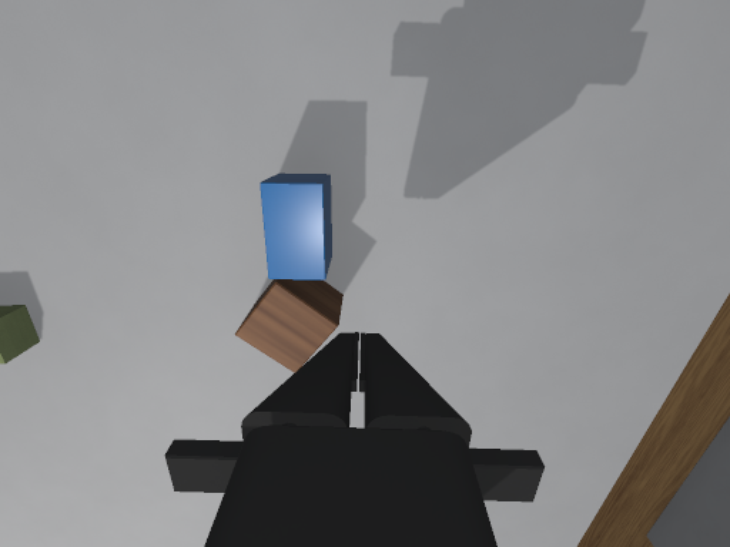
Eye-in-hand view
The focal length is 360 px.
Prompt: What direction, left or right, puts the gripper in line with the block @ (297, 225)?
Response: left

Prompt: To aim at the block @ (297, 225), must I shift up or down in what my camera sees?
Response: up

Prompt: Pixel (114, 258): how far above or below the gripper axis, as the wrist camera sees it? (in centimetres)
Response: 1.4 up

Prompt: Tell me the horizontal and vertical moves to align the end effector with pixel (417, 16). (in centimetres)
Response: 2.6 to the right / 13.2 up

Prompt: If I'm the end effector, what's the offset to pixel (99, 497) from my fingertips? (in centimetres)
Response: 20.8 to the left / 18.7 down / 5.2 forward

